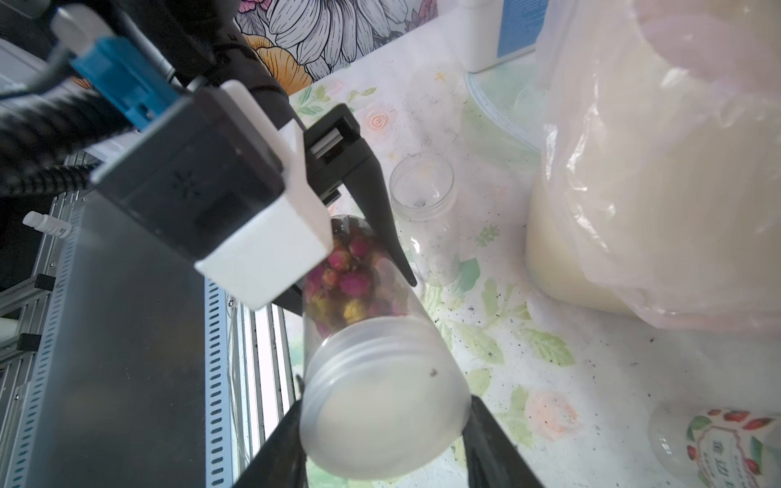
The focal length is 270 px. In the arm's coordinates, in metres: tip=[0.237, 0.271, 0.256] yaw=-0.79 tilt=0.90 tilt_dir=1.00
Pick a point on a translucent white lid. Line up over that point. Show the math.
Translucent white lid: pixel (380, 401)
Where the gripper would land: (385, 410)
Offset right in the image ~ 0.004 m
Offset up in the image ~ 0.004 m
Image right, in the arm's axes = (cos(yaw), sin(yaw)) = (cos(-0.79), sin(-0.79)) = (0.704, -0.710)
Image up, in the arm's axes = (-sin(yaw), cos(yaw)) = (0.710, 0.704)
Move = offset right * image right + offset up * image up = 0.004 * (0.704, -0.710) + 0.004 * (0.710, 0.704) = (0.006, 0.000) m
Goal = tip + move = (0.237, 0.271) + (0.006, 0.000) = (0.243, 0.271) m
Distance to move = sqrt(0.006**2 + 0.000**2) = 0.006 m
Lined up already (within 0.02 m)? 0.006 < 0.02, so yes
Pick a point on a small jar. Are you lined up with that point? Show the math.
Small jar: pixel (422, 186)
Where the gripper would land: (385, 410)
Offset right in the image ~ 0.010 m
Offset up in the image ~ 0.138 m
Image right, in the arm's axes = (cos(yaw), sin(yaw)) = (cos(-0.79), sin(-0.79)) = (0.704, -0.710)
Image up, in the arm's axes = (-sin(yaw), cos(yaw)) = (0.710, 0.704)
Move = offset right * image right + offset up * image up = 0.010 * (0.704, -0.710) + 0.138 * (0.710, 0.704) = (0.105, 0.090) m
Goal = tip + move = (0.237, 0.271) + (0.105, 0.090) = (0.342, 0.361) m
Distance to move = sqrt(0.105**2 + 0.090**2) = 0.138 m
Lined up (within 0.02 m)? 0.138 >= 0.02, so no
